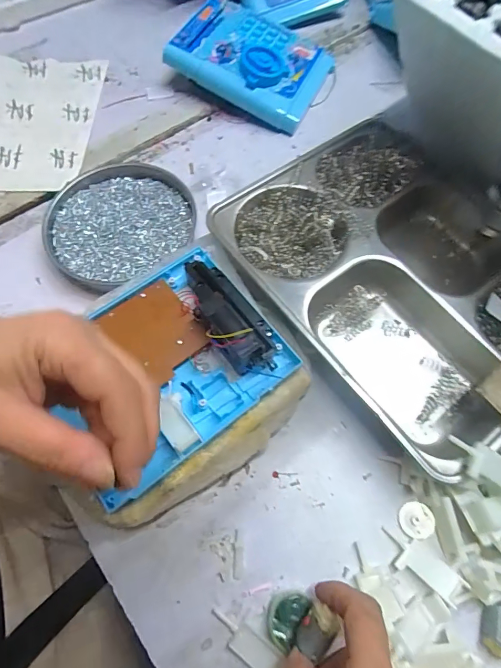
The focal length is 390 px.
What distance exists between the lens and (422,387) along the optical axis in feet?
1.052

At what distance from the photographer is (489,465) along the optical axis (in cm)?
25.2

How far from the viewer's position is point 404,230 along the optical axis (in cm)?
37.2

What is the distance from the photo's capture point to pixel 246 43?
17.29 inches

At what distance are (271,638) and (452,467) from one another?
0.161m

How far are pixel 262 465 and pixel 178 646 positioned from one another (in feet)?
0.407

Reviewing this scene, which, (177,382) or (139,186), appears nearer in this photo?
(177,382)

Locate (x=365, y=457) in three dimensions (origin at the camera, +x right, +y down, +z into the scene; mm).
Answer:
(88, 94, 300)

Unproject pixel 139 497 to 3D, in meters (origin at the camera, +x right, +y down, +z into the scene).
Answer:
(-0.071, 0.105, 0.253)

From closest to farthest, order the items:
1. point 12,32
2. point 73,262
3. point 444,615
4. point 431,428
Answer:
point 444,615
point 431,428
point 73,262
point 12,32

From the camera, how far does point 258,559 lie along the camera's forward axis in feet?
0.895

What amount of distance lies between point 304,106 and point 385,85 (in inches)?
4.62

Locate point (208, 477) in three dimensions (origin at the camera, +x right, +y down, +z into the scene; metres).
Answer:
(-0.028, 0.095, 0.262)

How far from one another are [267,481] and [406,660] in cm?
13.0

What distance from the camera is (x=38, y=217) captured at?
38.8cm

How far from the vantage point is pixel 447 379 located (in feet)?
1.057

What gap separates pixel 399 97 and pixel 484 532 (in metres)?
0.463

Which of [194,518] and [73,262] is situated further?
[73,262]

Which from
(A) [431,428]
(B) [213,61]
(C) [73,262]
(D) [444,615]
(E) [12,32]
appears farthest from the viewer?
(E) [12,32]

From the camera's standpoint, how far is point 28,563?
1.015ft

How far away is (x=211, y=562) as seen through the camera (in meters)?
0.272

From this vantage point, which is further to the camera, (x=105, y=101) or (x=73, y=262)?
(x=105, y=101)

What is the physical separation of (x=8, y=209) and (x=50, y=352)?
296 millimetres
